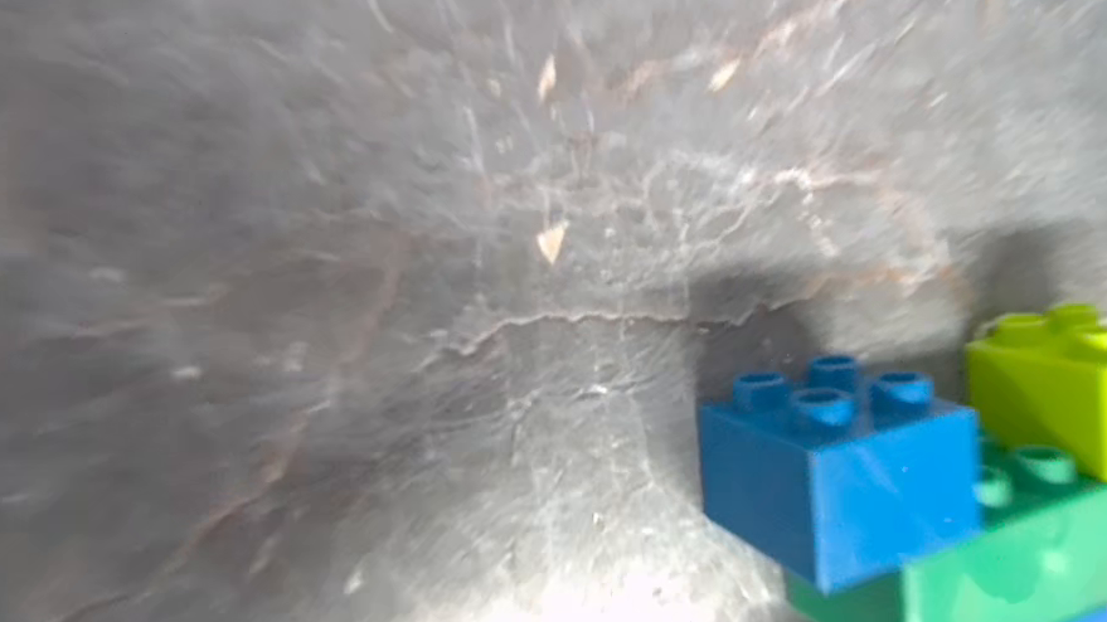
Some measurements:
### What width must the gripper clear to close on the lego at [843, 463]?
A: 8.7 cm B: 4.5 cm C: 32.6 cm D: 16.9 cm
B

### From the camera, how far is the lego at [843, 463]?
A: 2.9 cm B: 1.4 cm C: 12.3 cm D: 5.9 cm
C

